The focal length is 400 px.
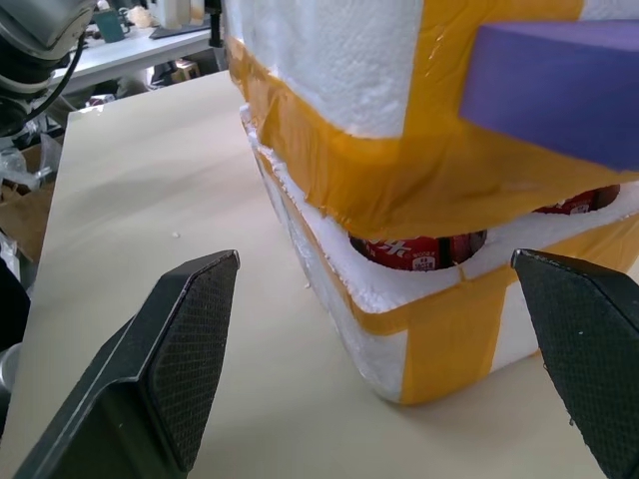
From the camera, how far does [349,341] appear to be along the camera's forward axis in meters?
0.208

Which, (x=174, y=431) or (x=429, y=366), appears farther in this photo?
(x=429, y=366)

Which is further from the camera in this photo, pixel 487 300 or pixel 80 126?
pixel 80 126

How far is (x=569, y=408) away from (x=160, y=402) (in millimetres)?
77

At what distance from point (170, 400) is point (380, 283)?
110 millimetres

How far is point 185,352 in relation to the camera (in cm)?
6.9

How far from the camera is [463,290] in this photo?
0.506 ft

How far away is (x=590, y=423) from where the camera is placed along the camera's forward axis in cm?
7.2

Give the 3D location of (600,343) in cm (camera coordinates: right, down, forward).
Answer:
(5.0, 1.9, 7.0)

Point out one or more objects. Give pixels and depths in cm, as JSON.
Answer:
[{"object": "cola bottles", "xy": [415, 248], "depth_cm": 16.7}]

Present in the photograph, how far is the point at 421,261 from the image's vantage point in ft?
0.553

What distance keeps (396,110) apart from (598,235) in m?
0.133

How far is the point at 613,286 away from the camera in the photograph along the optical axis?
0.235 feet

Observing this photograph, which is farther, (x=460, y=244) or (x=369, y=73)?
(x=460, y=244)

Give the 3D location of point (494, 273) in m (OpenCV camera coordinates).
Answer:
(0.070, 0.013, 0.154)

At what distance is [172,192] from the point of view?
452 mm

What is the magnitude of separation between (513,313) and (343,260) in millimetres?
81

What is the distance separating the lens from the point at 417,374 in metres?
0.184
